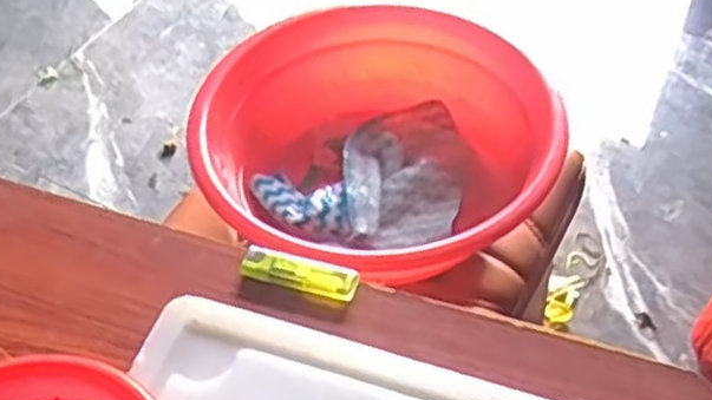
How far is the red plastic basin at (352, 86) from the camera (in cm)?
76.2
